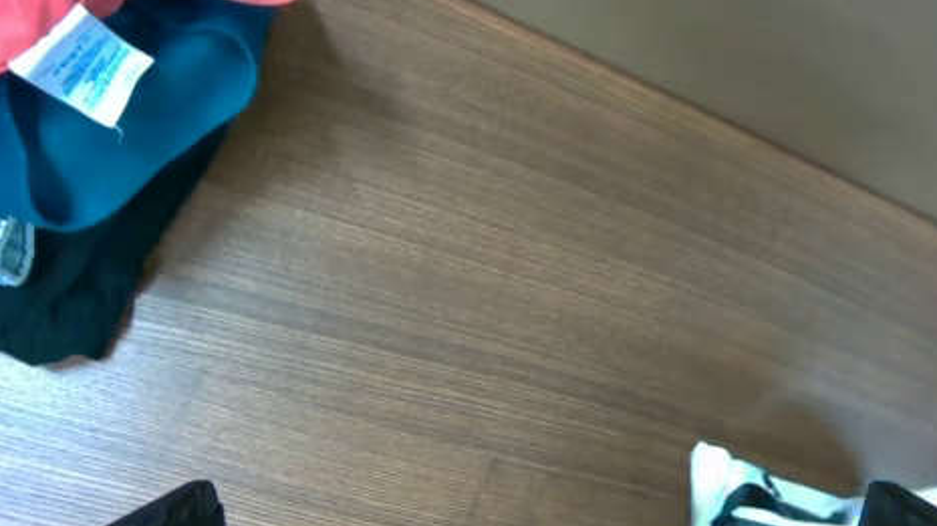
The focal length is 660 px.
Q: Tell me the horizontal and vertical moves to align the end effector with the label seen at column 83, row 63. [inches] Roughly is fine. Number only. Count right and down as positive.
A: (-7, -2)
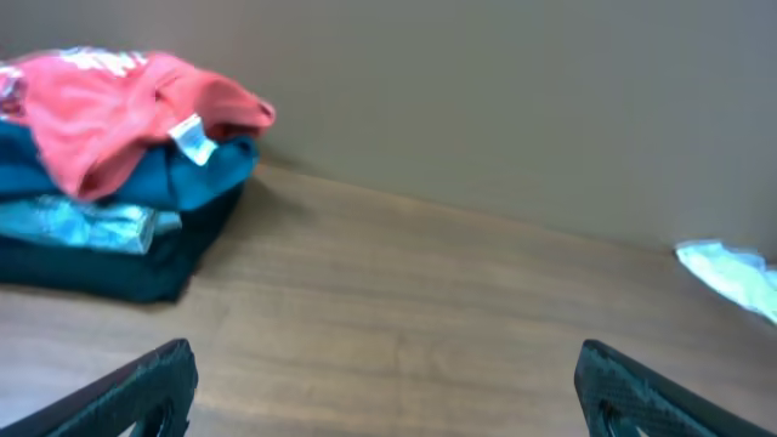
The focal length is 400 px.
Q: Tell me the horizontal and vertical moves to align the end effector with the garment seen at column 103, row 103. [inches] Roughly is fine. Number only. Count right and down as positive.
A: (-10, 0)
